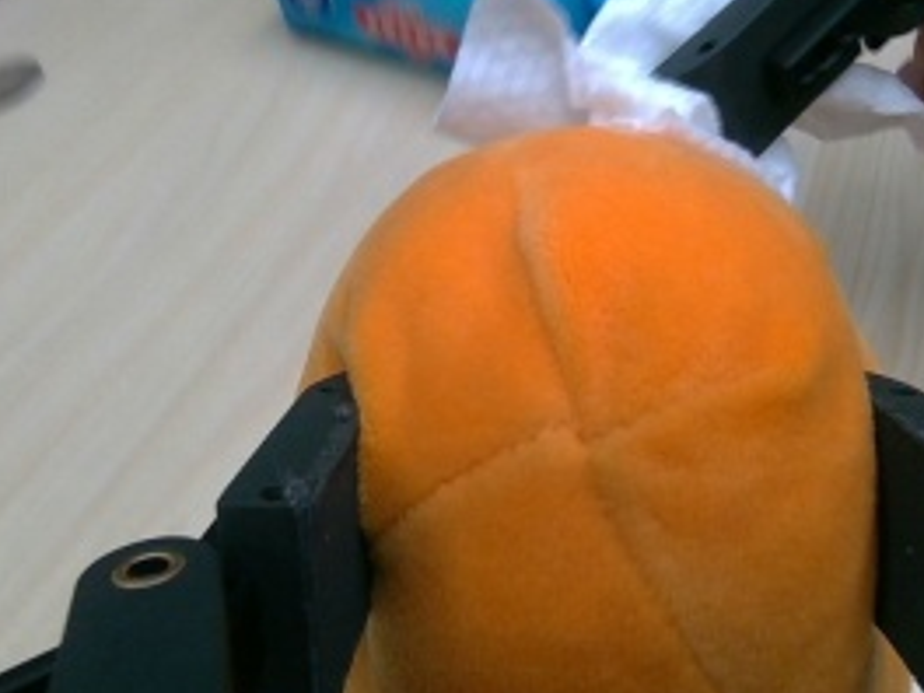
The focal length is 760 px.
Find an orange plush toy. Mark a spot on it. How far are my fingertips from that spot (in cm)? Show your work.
Where the fingertips would meet: pixel (603, 418), depth ~ 11.4 cm
Orange plush toy: pixel (586, 334), depth ~ 7.8 cm
Forward = object depth - fingertip depth = 7.8 - 11.4 = -3.6 cm
Right of the fingertips ~ -0.5 cm
Down from the fingertips ~ -1.1 cm
Total distance = sqrt(forward**2 + right**2 + down**2) = sqrt((-3.6)**2 + (-0.5)**2 + (-1.1)**2) = 3.8 cm
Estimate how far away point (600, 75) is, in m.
0.12
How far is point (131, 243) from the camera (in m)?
0.31
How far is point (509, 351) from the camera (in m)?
0.08
